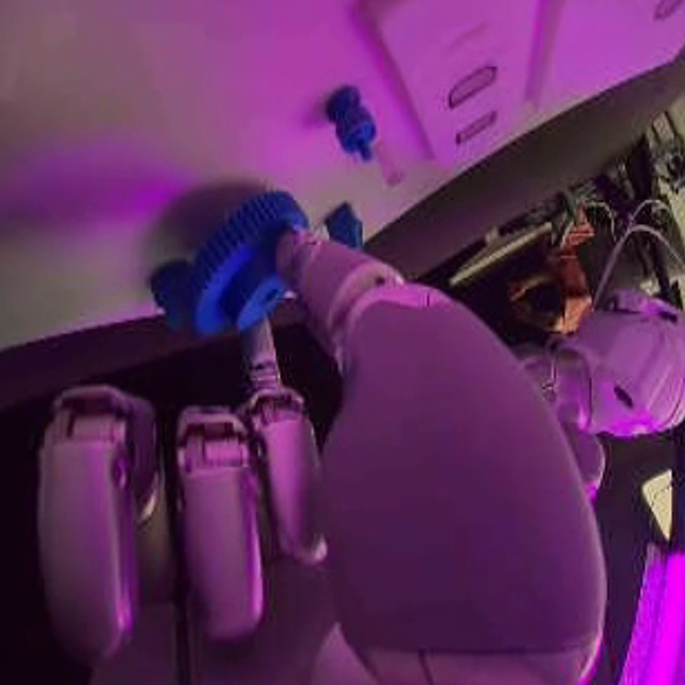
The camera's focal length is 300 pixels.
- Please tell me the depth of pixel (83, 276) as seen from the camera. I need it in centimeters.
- That's 9.3 cm.
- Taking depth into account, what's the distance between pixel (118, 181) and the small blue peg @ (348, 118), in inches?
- They're about 3.0 in apart.
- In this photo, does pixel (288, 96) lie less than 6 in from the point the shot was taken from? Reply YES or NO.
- YES
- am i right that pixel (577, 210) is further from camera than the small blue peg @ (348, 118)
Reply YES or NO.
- YES
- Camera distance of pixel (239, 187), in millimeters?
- I'd say 111 mm.
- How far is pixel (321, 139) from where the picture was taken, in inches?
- Roughly 4.3 in.
